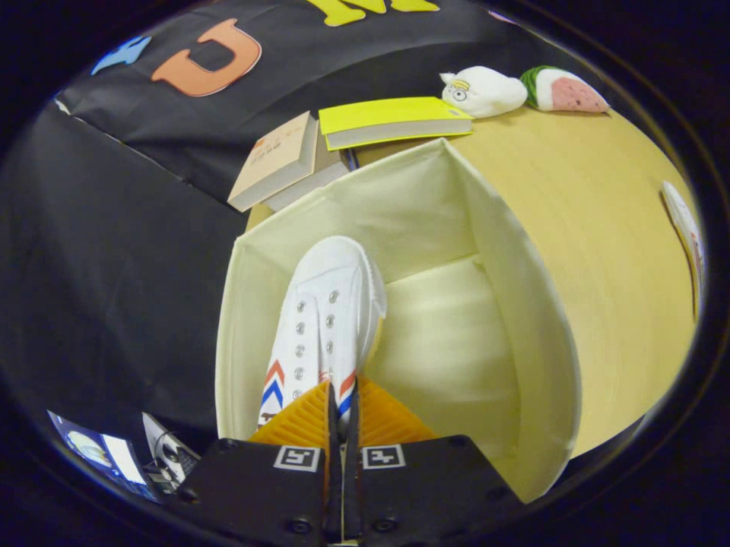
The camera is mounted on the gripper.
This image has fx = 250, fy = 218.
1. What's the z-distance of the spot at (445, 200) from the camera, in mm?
Somewhere near 198 mm.
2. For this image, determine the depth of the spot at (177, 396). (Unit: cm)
49.6 cm from the camera.
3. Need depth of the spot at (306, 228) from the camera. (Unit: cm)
Somewhere near 21.2 cm.
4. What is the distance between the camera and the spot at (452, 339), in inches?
Looks like 9.5 in.
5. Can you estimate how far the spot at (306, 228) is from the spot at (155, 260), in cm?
approx 65.3 cm
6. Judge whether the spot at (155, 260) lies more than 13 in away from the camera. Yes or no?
Yes
